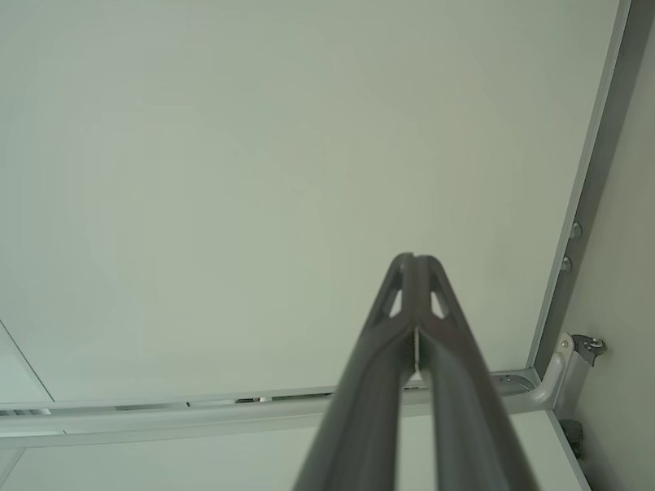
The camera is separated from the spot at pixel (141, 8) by 59.1 centimeters.
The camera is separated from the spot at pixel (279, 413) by 91.8 centimeters.
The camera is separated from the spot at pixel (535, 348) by 92.1 centimeters.
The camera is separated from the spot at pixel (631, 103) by 61.7 centimeters.
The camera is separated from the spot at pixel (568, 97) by 60.3 centimeters.
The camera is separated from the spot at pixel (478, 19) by 56.1 centimeters.
